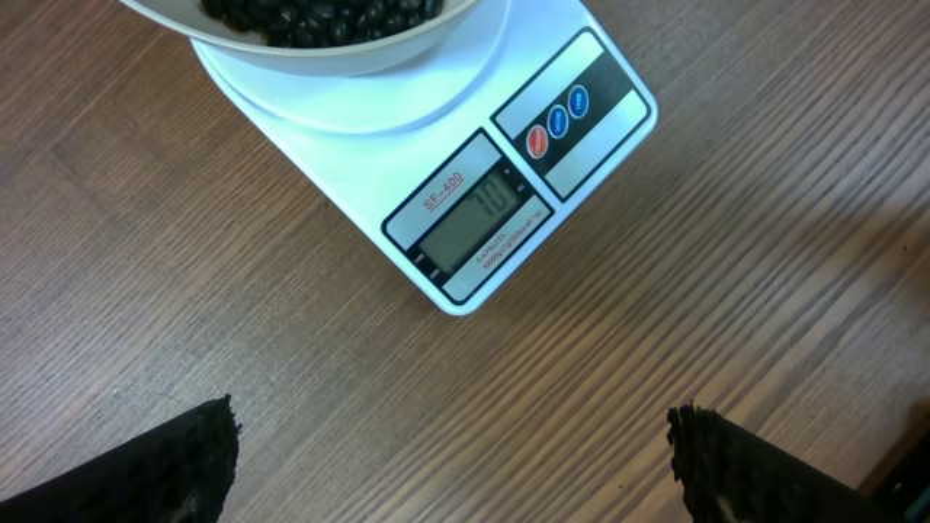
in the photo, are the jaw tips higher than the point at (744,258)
No
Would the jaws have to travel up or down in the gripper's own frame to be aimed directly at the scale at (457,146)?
Up
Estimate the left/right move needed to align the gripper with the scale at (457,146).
Left: 0.004 m
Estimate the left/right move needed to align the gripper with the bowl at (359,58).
Left: 0.032 m
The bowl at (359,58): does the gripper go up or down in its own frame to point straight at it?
Up
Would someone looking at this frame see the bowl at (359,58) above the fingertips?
Yes
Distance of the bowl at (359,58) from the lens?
0.142 m
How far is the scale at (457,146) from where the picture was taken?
0.220 m
